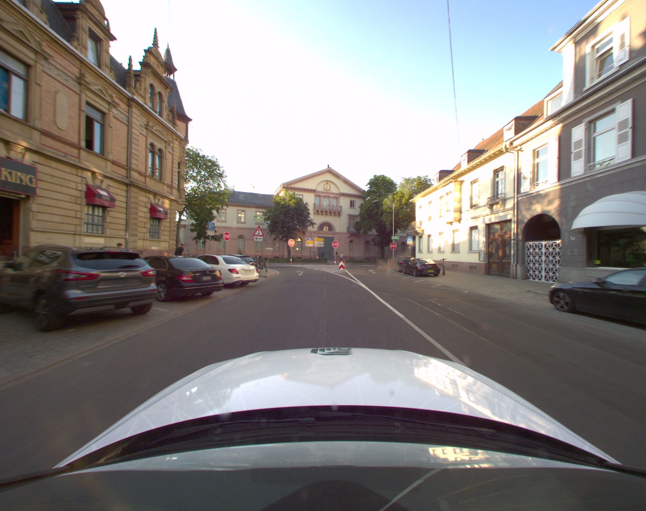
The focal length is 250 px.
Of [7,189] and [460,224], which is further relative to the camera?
[460,224]

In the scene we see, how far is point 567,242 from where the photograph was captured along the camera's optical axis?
38.8 feet

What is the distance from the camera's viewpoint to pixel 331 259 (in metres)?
49.4

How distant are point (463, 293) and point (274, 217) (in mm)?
31514

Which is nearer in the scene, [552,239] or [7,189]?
[7,189]

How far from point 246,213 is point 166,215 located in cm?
2624

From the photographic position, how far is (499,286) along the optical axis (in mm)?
12175

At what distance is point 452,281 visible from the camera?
15.0 m

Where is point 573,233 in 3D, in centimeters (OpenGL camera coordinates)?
(1175, 105, -1153)

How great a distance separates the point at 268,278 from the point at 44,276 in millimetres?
12001

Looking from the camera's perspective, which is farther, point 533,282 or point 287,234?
point 287,234

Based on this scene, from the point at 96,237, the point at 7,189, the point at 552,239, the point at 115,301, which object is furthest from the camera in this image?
the point at 552,239

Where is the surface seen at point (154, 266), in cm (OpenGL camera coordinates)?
(-377, -23, -571)

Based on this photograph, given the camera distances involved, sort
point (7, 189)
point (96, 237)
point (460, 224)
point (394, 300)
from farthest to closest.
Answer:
point (460, 224) → point (96, 237) → point (7, 189) → point (394, 300)

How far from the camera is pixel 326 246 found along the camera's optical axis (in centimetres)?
4904

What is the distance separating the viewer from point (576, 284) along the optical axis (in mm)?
6736

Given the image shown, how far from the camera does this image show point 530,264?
47.9 ft

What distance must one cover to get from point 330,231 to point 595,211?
40987 millimetres

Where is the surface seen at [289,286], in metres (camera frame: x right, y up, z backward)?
(-1.61, -1.47, -12.32)

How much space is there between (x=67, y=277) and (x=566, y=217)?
1804 cm

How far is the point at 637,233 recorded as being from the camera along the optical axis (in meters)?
10.1

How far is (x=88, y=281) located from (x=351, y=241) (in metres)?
47.1

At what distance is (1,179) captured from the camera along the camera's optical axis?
900 centimetres
